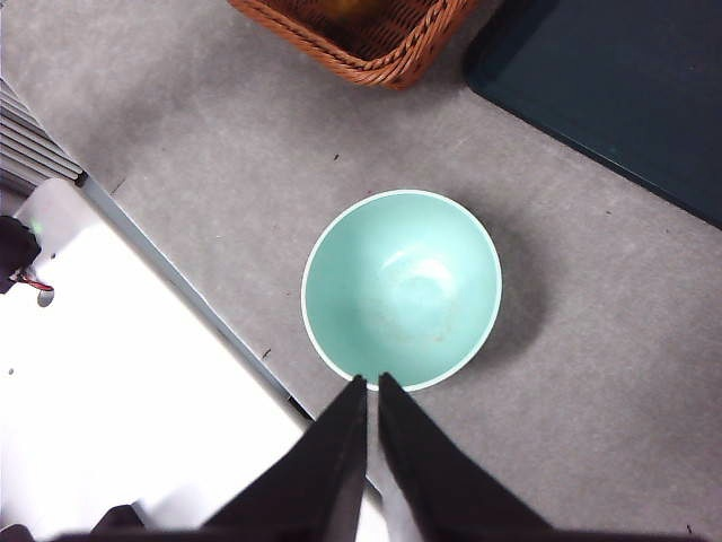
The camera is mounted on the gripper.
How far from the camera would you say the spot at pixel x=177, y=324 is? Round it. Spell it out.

forty centimetres

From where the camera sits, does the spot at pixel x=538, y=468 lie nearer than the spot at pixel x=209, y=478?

yep

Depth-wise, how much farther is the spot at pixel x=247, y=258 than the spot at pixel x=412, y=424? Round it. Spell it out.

thirty centimetres

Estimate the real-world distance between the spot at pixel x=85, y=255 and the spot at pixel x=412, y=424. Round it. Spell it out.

forty-four centimetres

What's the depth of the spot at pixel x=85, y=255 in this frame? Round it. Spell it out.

forty-five centimetres

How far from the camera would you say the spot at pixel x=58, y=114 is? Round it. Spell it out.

fifty-two centimetres

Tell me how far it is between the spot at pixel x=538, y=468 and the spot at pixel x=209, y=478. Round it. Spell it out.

twenty-two centimetres

